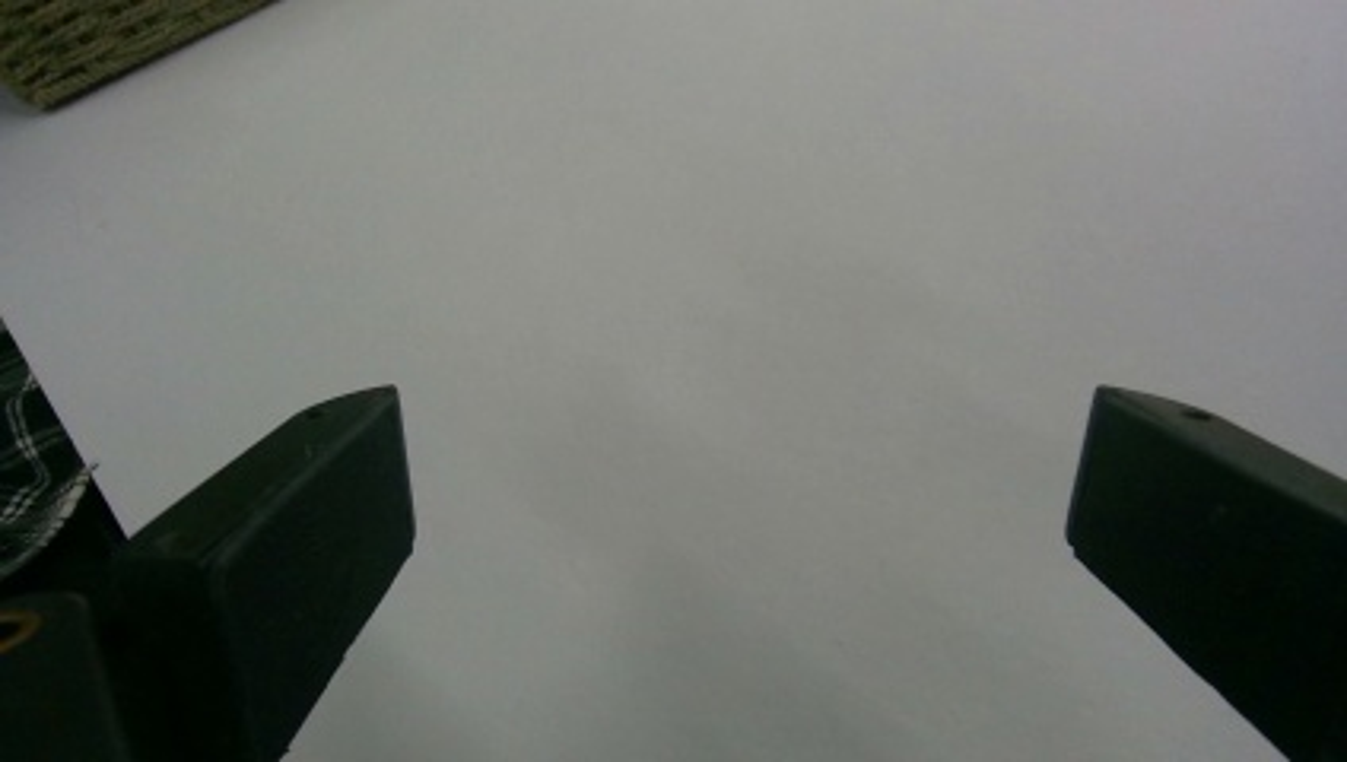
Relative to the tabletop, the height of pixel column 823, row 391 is 0mm.
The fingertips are 81mm off the tabletop.
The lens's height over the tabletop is 182mm.
